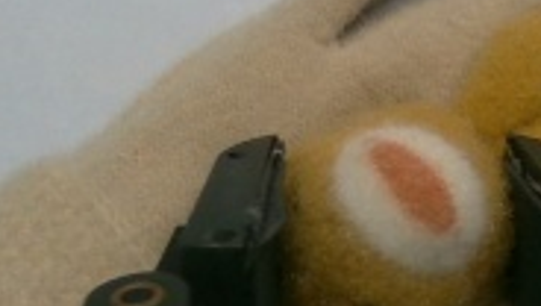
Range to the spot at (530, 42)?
5.0 inches

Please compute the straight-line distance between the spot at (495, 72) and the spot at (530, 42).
0.4 inches

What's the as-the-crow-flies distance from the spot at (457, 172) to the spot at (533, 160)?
0.5 inches

